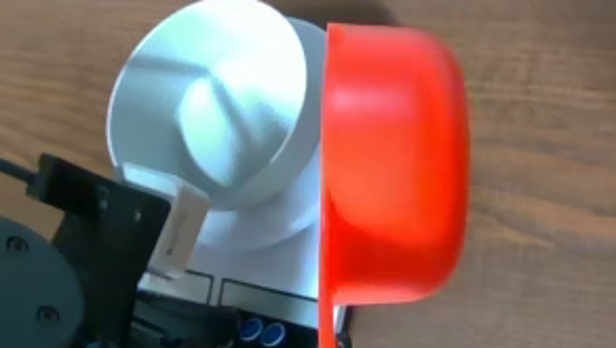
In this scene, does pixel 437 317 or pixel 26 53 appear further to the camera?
pixel 26 53

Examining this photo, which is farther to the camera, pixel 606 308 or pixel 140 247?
pixel 606 308

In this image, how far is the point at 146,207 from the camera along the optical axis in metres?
0.283

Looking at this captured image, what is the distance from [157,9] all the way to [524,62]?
0.889ft

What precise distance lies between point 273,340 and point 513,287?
5.18 inches

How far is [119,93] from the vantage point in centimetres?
38.6

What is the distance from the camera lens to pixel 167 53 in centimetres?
39.7

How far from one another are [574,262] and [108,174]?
1.020 ft

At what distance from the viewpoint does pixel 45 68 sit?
54.3cm

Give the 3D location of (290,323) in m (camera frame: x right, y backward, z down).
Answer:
(-0.009, -0.370, 0.082)

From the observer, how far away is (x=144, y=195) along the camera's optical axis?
0.284 meters

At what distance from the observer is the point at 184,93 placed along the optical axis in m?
0.413

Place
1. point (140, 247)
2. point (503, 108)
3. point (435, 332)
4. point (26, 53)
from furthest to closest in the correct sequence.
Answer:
point (26, 53) > point (503, 108) > point (435, 332) > point (140, 247)

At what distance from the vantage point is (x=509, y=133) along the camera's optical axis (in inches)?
14.76

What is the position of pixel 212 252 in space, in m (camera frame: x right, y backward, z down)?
(-0.056, -0.401, 0.046)

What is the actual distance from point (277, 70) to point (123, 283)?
166 mm

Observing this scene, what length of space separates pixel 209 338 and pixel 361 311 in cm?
8.7

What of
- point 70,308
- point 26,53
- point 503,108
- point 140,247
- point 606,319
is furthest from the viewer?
point 26,53

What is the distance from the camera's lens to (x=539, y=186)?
359 mm

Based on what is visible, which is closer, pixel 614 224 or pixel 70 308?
pixel 70 308

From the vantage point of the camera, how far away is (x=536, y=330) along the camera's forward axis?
33.5 cm

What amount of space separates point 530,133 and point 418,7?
0.110 meters

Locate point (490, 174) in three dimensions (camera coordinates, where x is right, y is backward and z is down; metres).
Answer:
(0.100, -0.372, 0.000)
